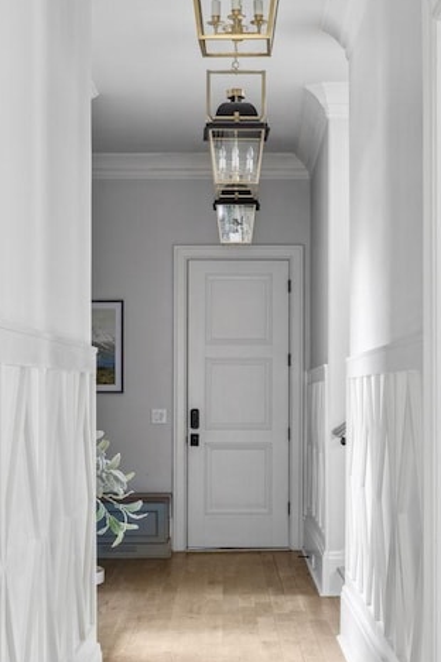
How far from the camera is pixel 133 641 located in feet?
17.5

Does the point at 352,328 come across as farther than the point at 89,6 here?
Yes

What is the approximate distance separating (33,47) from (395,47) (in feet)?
4.30

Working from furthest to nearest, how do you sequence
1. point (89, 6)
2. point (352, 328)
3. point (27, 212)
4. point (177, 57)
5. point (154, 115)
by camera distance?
point (154, 115), point (177, 57), point (352, 328), point (89, 6), point (27, 212)

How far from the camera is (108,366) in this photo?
8.53m

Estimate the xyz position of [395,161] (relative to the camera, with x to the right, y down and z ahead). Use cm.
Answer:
(56, -54, 378)

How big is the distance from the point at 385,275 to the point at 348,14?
5.30 ft

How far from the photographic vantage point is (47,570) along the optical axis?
310cm

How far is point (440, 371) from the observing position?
2982 mm

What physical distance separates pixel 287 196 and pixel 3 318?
6.08 meters

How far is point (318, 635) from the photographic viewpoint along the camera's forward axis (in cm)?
544

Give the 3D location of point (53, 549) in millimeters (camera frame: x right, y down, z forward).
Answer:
(-462, 605, 3230)

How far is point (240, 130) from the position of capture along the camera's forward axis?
14.6 ft

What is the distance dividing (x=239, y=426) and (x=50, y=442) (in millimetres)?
5349

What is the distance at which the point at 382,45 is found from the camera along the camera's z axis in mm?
4164

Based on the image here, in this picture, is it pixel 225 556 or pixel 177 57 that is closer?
pixel 177 57

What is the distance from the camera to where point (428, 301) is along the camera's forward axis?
9.96ft

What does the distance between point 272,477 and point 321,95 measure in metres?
3.03

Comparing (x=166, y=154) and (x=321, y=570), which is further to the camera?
(x=166, y=154)

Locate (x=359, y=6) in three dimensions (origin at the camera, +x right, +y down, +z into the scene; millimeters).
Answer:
(570, -1328, 4849)

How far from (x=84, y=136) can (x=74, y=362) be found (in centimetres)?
85

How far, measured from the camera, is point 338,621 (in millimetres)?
5759

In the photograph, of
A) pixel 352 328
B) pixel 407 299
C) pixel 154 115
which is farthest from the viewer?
pixel 154 115
